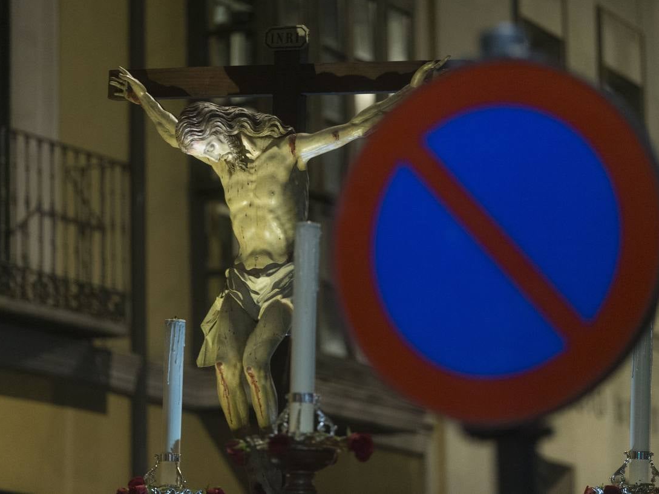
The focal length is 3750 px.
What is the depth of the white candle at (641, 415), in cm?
785.5
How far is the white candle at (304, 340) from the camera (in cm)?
582.8
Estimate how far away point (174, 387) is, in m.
7.848
